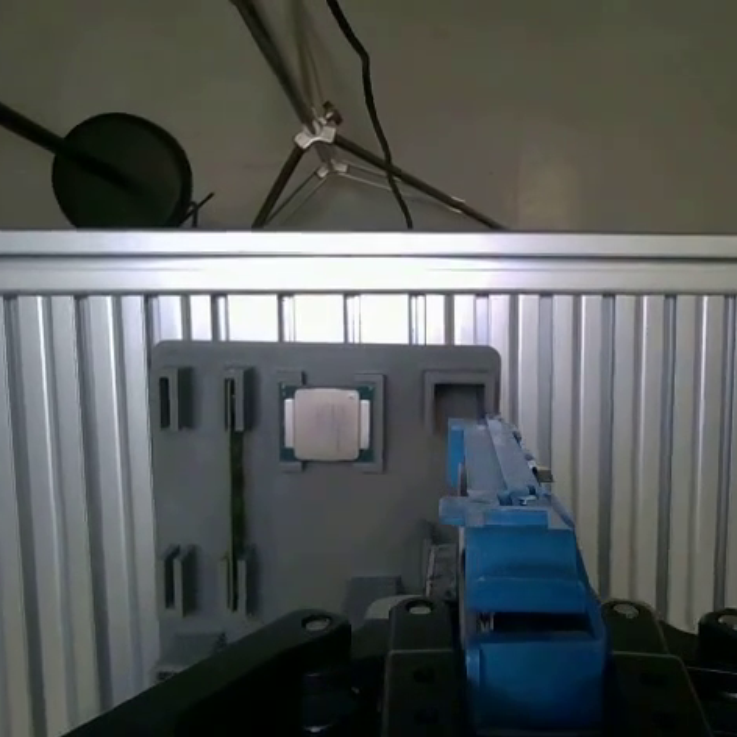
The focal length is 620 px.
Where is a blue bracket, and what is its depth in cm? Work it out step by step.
Location: (533, 623)
Opposite edges: (461, 583), (583, 565)
Span in the image = √((583 - 461)² + (583 - 565)²) = 123 px
Actual span ≈ 2.3 cm
Distance = focal length × actual span / span in the image = 620 × 2.3 / 123 = 11.6 cm
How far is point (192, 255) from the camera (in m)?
0.374
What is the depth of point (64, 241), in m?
0.365
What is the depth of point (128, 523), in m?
0.375
